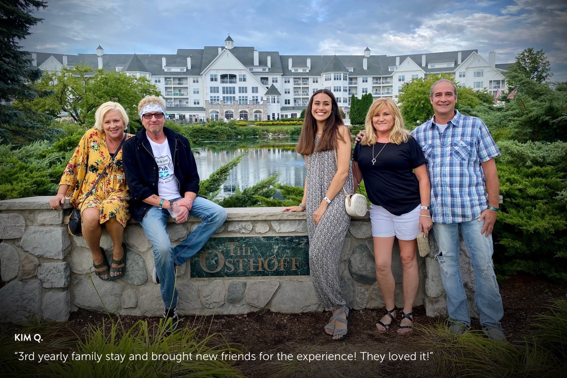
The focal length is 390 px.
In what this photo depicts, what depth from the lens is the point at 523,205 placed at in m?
3.85

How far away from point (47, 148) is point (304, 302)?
4973 mm

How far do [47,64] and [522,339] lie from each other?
73467 mm

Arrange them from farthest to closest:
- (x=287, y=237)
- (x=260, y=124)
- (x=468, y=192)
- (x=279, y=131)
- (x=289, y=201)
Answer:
(x=260, y=124) → (x=279, y=131) → (x=289, y=201) → (x=287, y=237) → (x=468, y=192)

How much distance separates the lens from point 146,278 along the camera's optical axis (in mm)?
3324

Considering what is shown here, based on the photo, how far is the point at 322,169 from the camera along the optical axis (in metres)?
3.05

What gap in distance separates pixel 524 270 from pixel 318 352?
231 centimetres

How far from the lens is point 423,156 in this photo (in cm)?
290

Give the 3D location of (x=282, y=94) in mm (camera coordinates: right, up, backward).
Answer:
(-205, 16320, -67250)

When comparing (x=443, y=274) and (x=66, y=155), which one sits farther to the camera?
(x=66, y=155)

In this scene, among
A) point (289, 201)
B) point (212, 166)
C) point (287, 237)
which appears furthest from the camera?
point (212, 166)

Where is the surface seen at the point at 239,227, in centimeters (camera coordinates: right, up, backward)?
(-38, -33, -334)

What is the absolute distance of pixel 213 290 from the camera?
11.0ft

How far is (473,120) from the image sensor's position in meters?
2.88

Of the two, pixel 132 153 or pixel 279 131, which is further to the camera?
pixel 279 131

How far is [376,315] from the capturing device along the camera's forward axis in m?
3.34

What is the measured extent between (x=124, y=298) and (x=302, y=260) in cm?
157

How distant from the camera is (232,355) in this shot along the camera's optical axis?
2.66m

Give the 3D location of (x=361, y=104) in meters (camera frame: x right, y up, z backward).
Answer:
(9.64, 10.51, -48.16)

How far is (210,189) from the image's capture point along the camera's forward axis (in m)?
4.99

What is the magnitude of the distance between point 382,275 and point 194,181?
5.60ft

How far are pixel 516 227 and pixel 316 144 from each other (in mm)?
2198

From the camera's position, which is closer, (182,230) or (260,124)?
(182,230)
